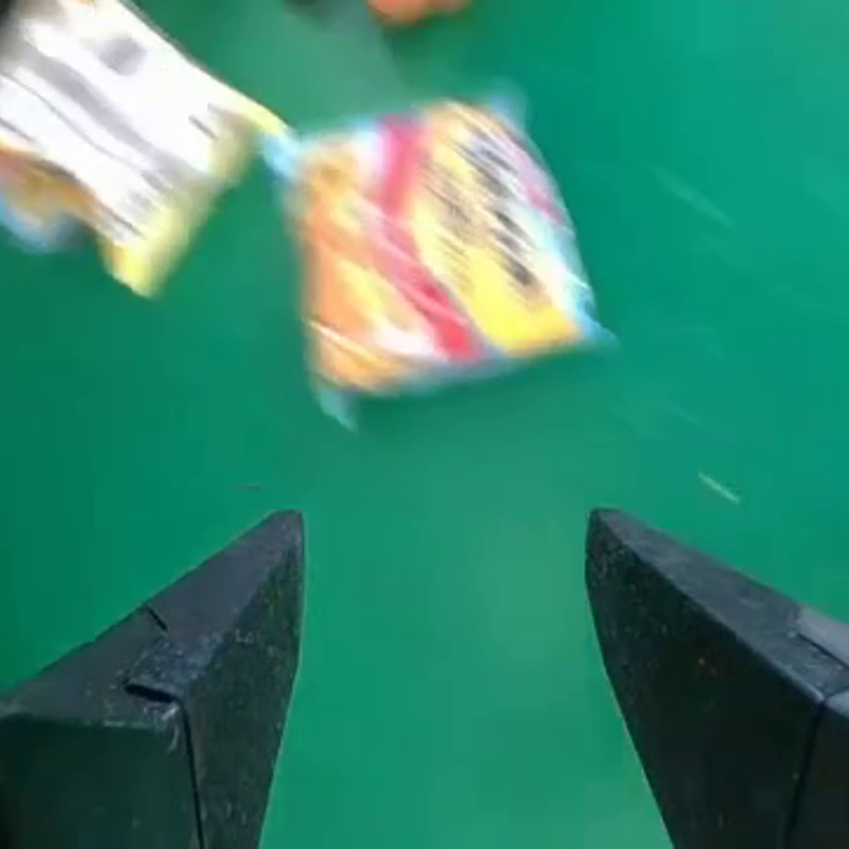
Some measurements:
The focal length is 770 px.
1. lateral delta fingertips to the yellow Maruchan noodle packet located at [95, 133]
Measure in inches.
My estimate is 6.2 inches to the left.
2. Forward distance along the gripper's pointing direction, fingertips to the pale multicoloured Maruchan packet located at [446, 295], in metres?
Close to 0.216 metres.
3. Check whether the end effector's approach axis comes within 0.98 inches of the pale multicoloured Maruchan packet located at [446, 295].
Yes
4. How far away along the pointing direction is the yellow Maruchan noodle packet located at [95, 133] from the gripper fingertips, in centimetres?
Approx. 31.4 centimetres.
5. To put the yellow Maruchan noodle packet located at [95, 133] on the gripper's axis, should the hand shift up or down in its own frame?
You'd move up.
